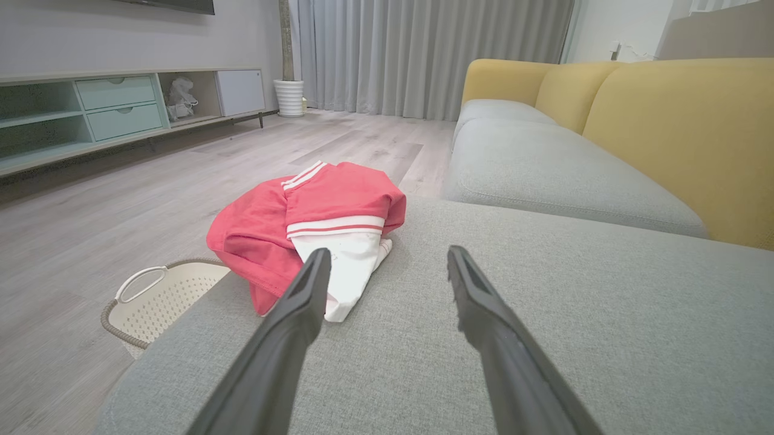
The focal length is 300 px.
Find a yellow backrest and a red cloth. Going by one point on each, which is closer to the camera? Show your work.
Yellow backrest: pixel (681, 119), depth: about 78.9 cm
Red cloth: pixel (345, 191), depth: about 34.7 cm
Depths: 34.7 < 78.9
Closer: red cloth
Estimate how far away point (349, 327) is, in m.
0.258
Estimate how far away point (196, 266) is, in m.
0.685
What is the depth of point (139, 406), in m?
0.209
